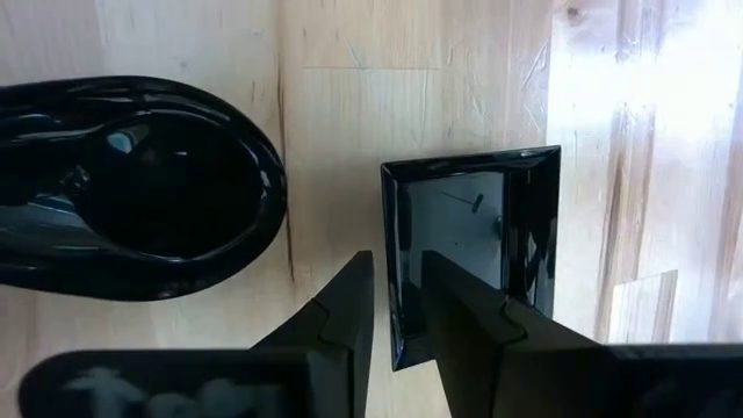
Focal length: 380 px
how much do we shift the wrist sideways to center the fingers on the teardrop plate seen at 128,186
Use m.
left by 0.064
